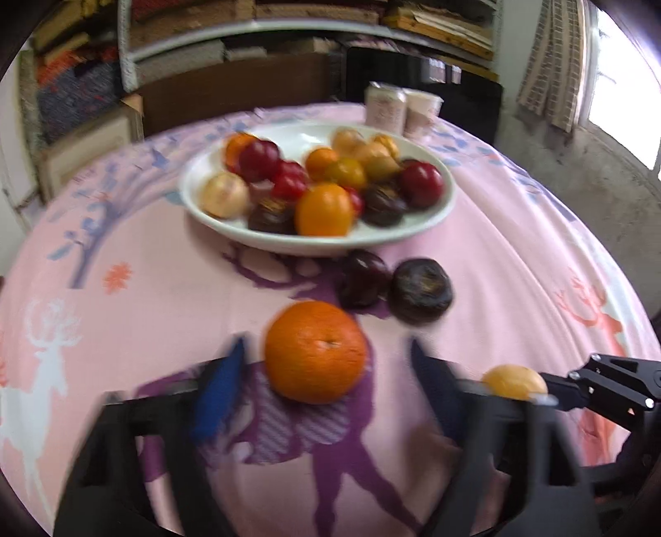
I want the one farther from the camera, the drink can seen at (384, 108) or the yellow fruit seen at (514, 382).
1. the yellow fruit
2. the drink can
2. the drink can
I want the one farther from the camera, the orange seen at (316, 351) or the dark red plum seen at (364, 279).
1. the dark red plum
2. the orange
1. the dark red plum
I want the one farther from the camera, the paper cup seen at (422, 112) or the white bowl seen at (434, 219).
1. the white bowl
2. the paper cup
2. the paper cup
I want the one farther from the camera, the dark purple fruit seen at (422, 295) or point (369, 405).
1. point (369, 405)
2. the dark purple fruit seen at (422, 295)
2. the dark purple fruit seen at (422, 295)
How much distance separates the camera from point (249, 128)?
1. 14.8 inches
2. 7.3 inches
1. 14.8 inches
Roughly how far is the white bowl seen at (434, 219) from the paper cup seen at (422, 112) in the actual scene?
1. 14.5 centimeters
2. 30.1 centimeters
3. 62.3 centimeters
2. 30.1 centimeters
